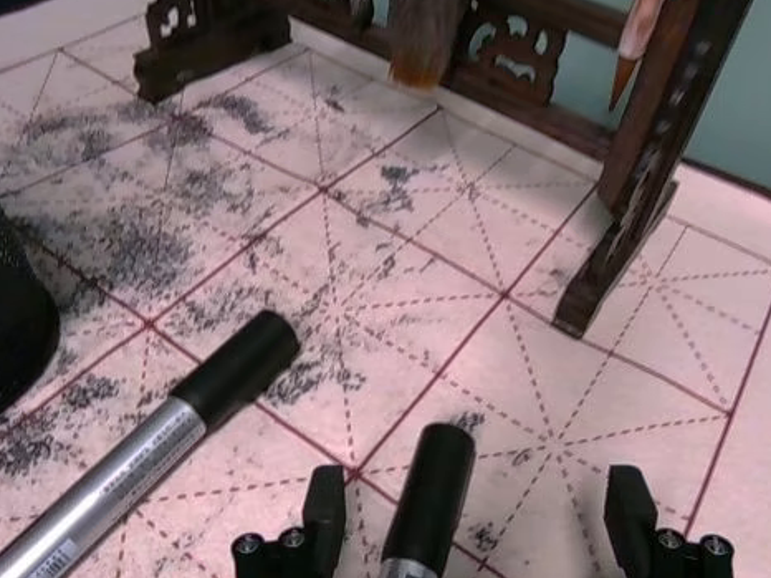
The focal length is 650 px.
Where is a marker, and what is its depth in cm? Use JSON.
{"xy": [95, 504], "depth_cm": 18.5}
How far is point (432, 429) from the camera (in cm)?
20.9
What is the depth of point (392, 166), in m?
0.325
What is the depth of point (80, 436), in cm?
21.1
